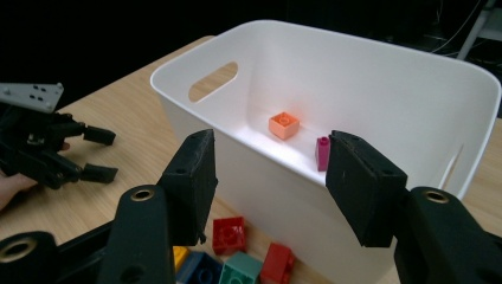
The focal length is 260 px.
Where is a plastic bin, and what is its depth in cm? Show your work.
Location: (412, 98)
Edge pixels: (288, 245), (338, 33)
Apparent size = √((338 - 288)² + (245 - 33)²) = 218 px
True size ≈ 22.2 cm
Depth = focal length × true size / apparent size = 260 × 22.2 / 218 = 26.5 cm
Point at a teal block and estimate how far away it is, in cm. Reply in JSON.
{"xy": [240, 270], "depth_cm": 22.3}
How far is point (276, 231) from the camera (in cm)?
23.6
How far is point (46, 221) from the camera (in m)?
0.315
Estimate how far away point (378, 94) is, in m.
0.278
